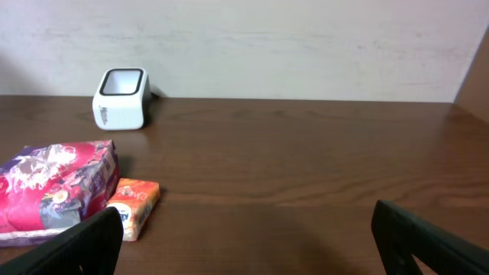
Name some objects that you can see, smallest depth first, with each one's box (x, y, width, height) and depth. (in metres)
1. pink floral tissue pack: [0, 141, 120, 106], 0.247 m
2. orange small box: [107, 178, 53, 63], 0.275 m

